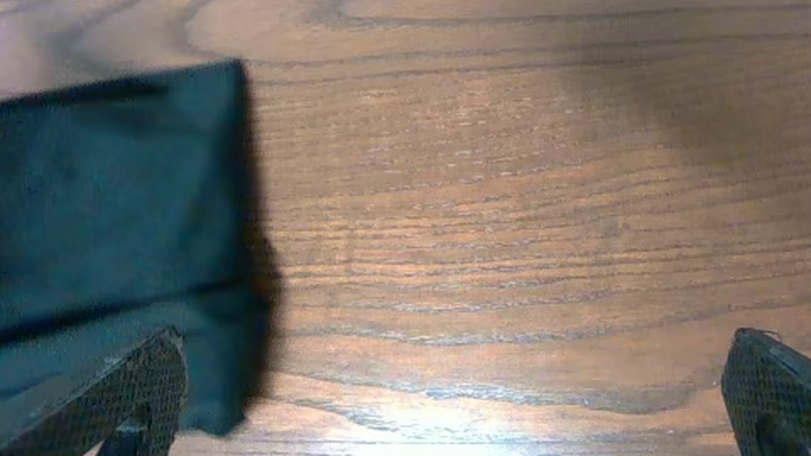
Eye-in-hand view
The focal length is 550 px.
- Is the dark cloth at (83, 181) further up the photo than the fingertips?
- yes
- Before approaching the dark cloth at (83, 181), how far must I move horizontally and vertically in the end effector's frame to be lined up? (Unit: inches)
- 8.9 in left / 2.8 in down
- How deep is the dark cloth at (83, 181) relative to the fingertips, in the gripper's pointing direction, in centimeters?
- 22.4 cm
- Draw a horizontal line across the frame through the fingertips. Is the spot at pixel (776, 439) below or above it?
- below
